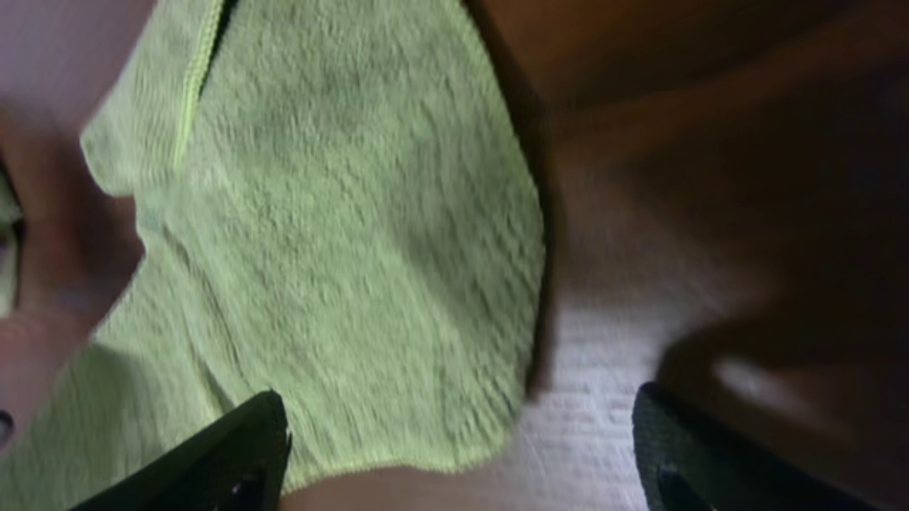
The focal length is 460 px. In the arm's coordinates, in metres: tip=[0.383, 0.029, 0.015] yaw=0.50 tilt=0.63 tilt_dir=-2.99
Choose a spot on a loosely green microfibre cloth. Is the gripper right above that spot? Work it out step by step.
Loosely green microfibre cloth: pixel (301, 134)
Going straight down, the gripper lands at: (496, 383)
Error right in the image ≈ -0.061 m
Error up in the image ≈ 0.059 m
Image right, in the arm's axes = (cos(yaw), sin(yaw)) = (cos(0.50), sin(0.50)) = (0.878, 0.479)
Image up, in the arm's axes = (-sin(yaw), cos(yaw)) = (-0.479, 0.878)
Move = error right × image right + error up × image up = -0.061 × (0.878, 0.479) + 0.059 × (-0.479, 0.878) = (-0.082, 0.023) m
Target = tip + move = (0.383, 0.029) + (-0.082, 0.023) = (0.301, 0.052) m
Length of the move = √((-0.082)² + 0.023²) = 0.085 m
Lined up (within 0.02 m)? 0.085 ≥ 0.02, so no
